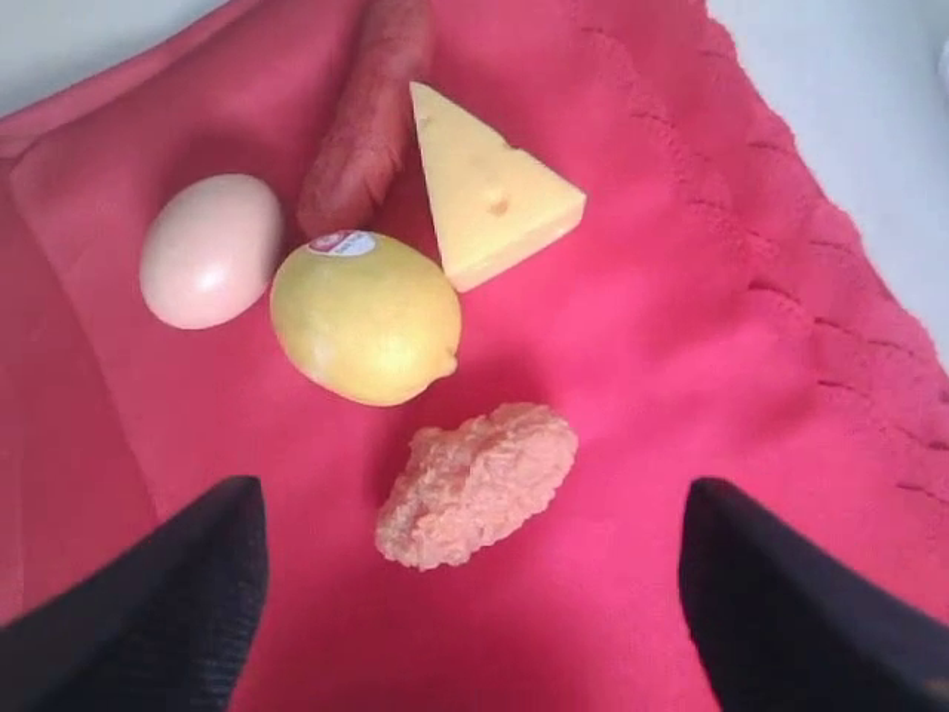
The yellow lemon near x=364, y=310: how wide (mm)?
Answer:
From the image, the width of the yellow lemon near x=364, y=310 is estimated at 58 mm.
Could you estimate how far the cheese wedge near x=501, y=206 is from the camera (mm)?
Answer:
In this image, the depth of the cheese wedge near x=501, y=206 is roughly 228 mm.
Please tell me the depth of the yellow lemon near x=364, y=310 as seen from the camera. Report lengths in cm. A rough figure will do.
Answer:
Seen from the camera, the yellow lemon near x=364, y=310 lies at a depth of 21 cm.
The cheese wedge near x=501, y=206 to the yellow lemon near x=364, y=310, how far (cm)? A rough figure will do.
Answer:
Going straight from the cheese wedge near x=501, y=206 to the yellow lemon near x=364, y=310 covers 6 cm.
